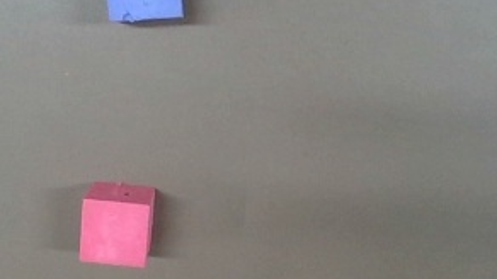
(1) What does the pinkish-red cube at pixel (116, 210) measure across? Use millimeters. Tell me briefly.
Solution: The breadth of the pinkish-red cube at pixel (116, 210) is about 61 millimeters.
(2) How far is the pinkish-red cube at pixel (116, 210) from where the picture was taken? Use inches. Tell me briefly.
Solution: The estimated depth of the pinkish-red cube at pixel (116, 210) from the camera is 23.0 inches.
